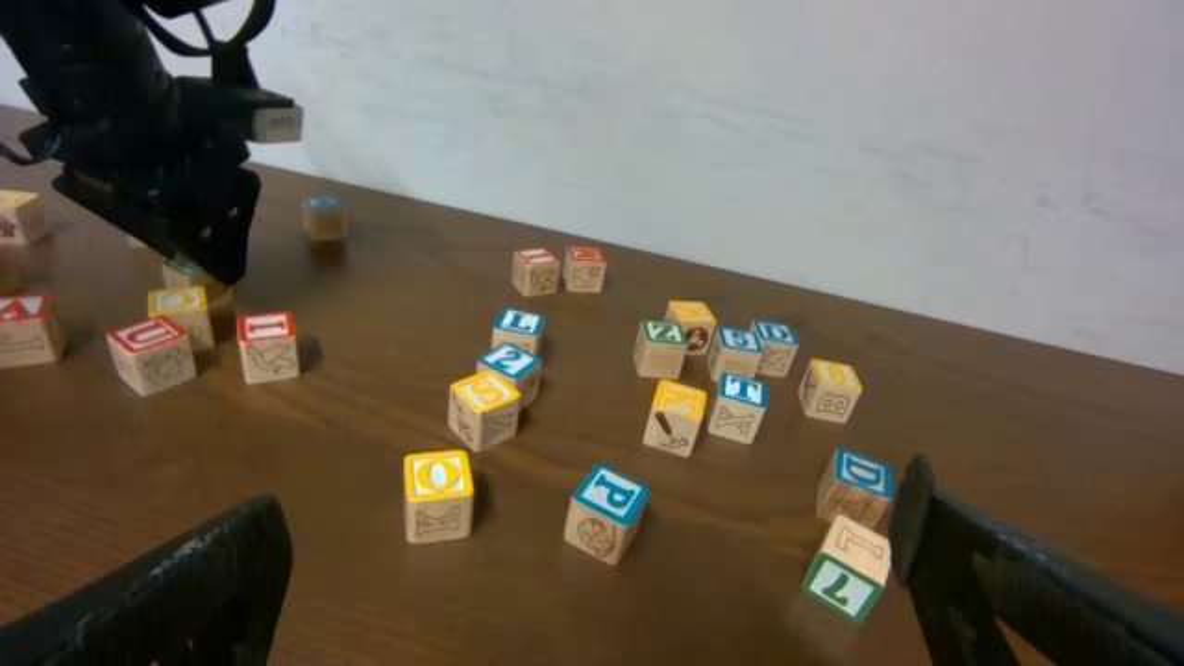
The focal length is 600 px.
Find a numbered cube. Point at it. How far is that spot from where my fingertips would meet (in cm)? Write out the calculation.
Where the fingertips would meet: pixel (585, 551), depth ≈ 9.5 cm
Numbered cube: pixel (605, 507), depth ≈ 27.8 cm
Ahead = object depth - fingertip depth = 27.8 - 9.5 = 18.3 cm
Right of the fingertips ≈ 0.9 cm
Down from the fingertips ≈ 4.7 cm
Total distance = sqrt(ahead^2 + right^2 + down^2) = sqrt(18.3^2 + 0.9^2 + 4.7^2) = 18.9 cm
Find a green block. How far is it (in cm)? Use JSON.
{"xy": [837, 583], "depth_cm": 28.4}
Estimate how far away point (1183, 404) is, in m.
0.533
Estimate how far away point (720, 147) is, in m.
0.560
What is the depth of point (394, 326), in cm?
43.0
